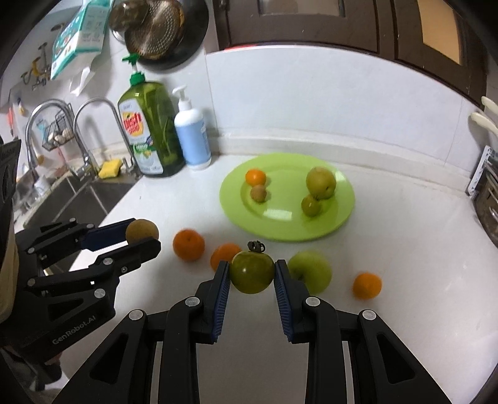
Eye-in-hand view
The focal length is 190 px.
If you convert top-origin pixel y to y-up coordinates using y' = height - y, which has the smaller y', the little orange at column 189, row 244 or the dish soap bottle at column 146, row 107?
the little orange
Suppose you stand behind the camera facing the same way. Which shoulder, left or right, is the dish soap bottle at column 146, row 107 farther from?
right
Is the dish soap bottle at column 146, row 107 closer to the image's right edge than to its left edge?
no
